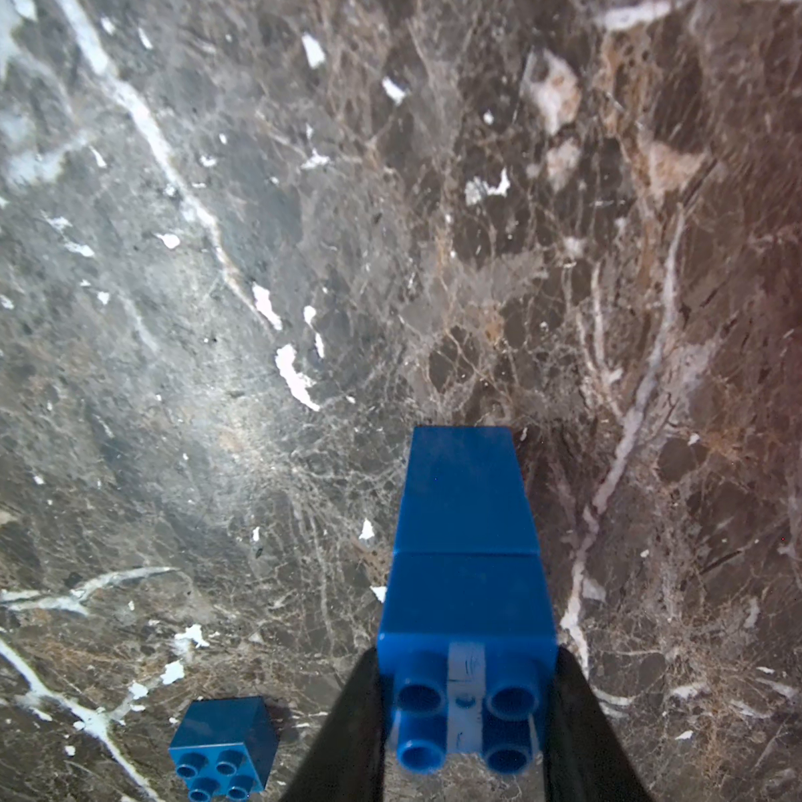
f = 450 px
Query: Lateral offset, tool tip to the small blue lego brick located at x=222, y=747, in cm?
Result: left 9.7 cm
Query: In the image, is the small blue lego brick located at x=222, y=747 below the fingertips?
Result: yes
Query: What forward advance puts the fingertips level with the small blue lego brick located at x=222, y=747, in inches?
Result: 1.7 in
